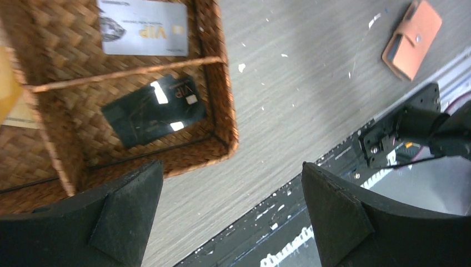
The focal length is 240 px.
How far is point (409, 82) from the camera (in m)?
0.43
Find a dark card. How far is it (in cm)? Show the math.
Position in the image: (154, 111)
Opposite edges: (115, 131), (197, 90)
Size in the image = sqrt((197 - 115)^2 + (131 - 90)^2) = 92 px
Physical size: about 10.3 cm
Distance from the camera = focal length * physical size / size in the image = 240 * 10.3 / 92 = 26.9 cm
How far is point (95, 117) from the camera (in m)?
0.26
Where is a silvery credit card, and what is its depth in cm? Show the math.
Position in the image: (143, 25)
Opposite edges: (100, 28), (187, 28)
Size in the image = 187 - 100 = 87 px
Physical size: about 8.6 cm
Distance from the camera = focal length * physical size / size in the image = 240 * 8.6 / 87 = 23.7 cm
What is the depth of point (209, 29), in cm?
23.2
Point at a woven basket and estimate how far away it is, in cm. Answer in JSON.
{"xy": [63, 158], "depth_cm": 19.4}
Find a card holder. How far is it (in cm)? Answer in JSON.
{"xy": [414, 34], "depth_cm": 37.1}
